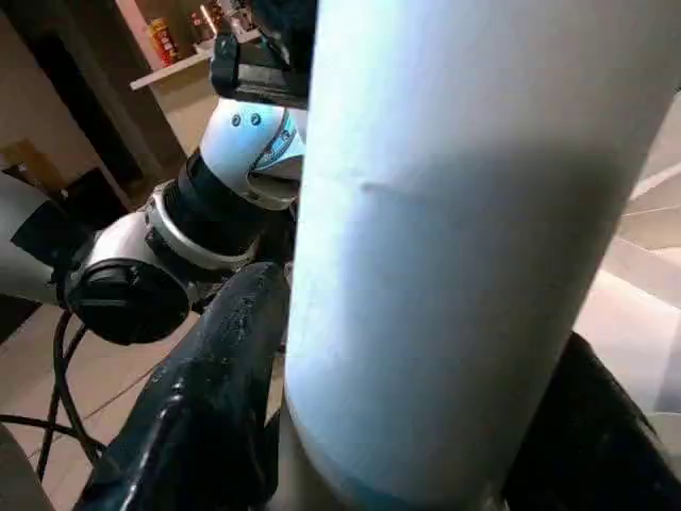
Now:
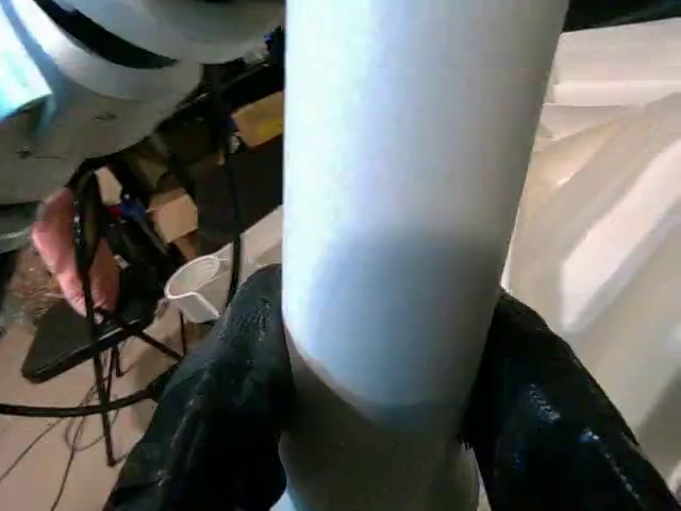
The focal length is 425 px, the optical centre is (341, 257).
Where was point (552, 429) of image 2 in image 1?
on the gripper
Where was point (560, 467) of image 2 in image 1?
on the gripper
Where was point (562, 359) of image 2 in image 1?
on the gripper
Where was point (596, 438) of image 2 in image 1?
on the gripper
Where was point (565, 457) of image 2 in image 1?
on the gripper
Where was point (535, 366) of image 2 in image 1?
on the gripper
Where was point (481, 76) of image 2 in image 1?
out of view
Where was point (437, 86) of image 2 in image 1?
out of view
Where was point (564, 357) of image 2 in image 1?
on the gripper
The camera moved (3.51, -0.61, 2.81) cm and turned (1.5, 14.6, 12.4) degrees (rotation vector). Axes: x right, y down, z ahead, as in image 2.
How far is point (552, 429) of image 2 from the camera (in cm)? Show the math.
In image 1: it moves with the camera, so can't triangulate
Estimated depth ~ 6.2 cm
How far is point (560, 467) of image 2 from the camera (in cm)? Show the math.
In image 1: it moves with the camera, so can't triangulate
Estimated depth ~ 6.1 cm
